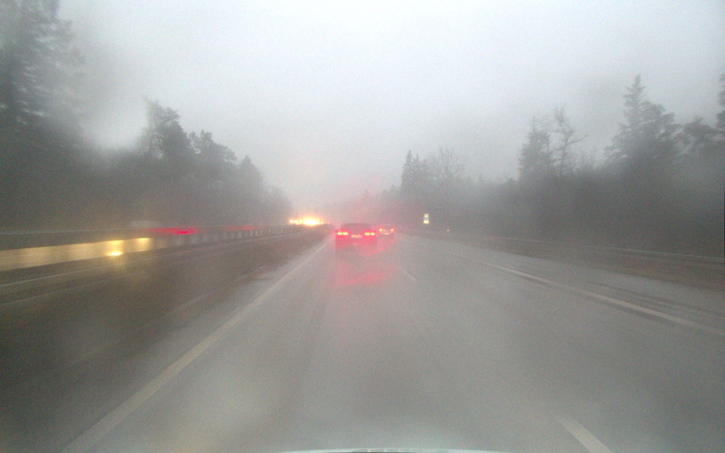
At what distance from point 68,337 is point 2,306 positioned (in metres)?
0.79

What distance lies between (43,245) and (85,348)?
6.63ft

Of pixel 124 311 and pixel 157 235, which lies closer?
pixel 124 311

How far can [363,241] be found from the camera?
25.7 meters

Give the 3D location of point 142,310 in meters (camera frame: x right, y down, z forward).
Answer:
(-3.07, 1.14, 8.28)

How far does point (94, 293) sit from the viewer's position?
25.7 ft

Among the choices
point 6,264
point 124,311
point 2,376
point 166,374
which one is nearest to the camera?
point 2,376

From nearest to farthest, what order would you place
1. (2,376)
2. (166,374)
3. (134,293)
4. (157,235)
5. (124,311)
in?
(2,376)
(166,374)
(124,311)
(134,293)
(157,235)

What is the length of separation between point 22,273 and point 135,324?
146 centimetres

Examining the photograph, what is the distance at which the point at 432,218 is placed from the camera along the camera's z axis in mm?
79642

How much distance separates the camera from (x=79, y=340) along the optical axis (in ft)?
20.1

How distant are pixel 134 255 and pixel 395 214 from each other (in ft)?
228

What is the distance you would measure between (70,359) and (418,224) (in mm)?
74325

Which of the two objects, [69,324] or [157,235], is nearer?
[69,324]

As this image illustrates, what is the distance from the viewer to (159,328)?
8.47m

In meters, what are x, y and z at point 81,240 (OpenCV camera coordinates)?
(-4.03, 0.23, 8.55)

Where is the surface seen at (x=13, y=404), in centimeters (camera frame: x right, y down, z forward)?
(-284, 139, 487)

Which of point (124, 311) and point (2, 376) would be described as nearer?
point (2, 376)

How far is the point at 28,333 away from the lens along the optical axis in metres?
6.01

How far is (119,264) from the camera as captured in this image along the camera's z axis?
10189 mm

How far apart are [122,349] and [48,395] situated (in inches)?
74.6

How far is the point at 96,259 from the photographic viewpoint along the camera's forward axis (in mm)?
9847

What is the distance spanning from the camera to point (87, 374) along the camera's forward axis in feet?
20.6
